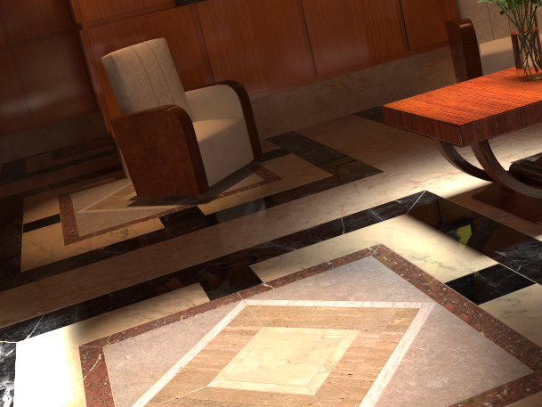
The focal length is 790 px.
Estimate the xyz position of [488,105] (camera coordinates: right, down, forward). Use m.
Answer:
(0.89, -0.40, 3.19)

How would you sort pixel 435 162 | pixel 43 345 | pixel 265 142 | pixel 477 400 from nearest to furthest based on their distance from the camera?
1. pixel 477 400
2. pixel 43 345
3. pixel 435 162
4. pixel 265 142

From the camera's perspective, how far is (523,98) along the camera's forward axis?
3166mm

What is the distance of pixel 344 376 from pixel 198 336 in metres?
0.72

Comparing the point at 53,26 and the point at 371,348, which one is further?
the point at 53,26

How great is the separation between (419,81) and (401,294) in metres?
3.66

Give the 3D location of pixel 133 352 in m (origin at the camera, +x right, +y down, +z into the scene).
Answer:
(-0.52, 0.56, 3.04)

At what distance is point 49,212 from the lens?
5388 millimetres

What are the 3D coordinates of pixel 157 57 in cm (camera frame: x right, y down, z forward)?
(-74, -96, 514)

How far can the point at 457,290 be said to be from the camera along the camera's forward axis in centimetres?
290

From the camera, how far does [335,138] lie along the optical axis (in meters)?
5.54

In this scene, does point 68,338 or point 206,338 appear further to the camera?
point 68,338

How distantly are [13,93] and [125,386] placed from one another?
17.6 feet

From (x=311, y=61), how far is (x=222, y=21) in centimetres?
76

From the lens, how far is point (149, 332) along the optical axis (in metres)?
3.17

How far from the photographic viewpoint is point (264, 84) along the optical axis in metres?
5.91

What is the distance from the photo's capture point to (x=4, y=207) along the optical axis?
5825mm

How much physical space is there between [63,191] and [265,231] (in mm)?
2428

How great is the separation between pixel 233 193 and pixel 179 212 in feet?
1.16

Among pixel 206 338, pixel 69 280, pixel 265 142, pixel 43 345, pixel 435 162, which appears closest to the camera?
pixel 206 338

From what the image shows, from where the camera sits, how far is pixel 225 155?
4956 millimetres

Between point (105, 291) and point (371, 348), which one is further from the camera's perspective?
point (105, 291)

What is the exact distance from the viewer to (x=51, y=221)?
16.9 feet
